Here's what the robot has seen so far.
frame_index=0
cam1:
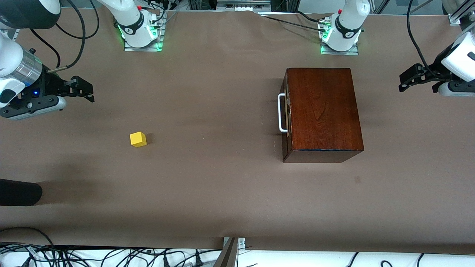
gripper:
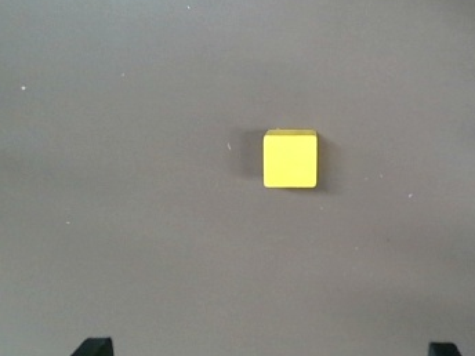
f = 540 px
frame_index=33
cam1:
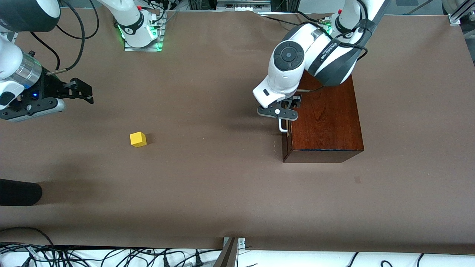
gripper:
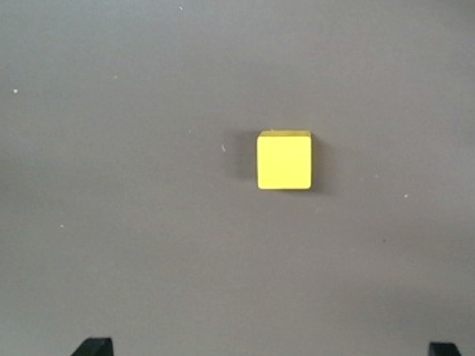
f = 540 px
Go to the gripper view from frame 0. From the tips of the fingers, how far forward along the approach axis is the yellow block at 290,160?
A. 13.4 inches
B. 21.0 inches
A.
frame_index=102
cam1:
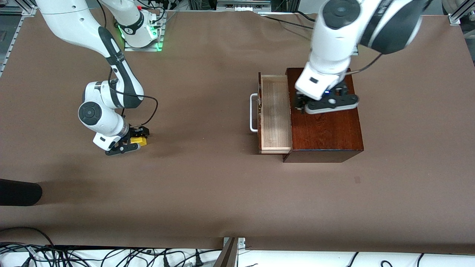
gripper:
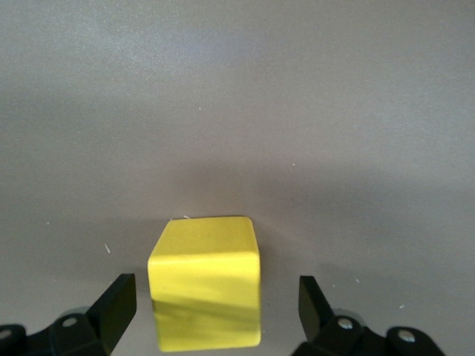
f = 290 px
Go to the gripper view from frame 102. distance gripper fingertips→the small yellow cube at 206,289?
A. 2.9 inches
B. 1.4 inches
B.
